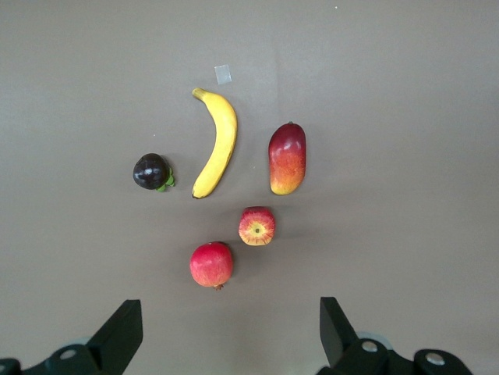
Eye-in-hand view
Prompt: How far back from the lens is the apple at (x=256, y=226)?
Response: 20.1 inches

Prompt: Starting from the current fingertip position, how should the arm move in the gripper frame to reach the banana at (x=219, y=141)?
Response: Left 1.8 inches, up 4.5 inches, forward 14.2 inches

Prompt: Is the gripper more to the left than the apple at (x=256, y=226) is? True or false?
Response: True

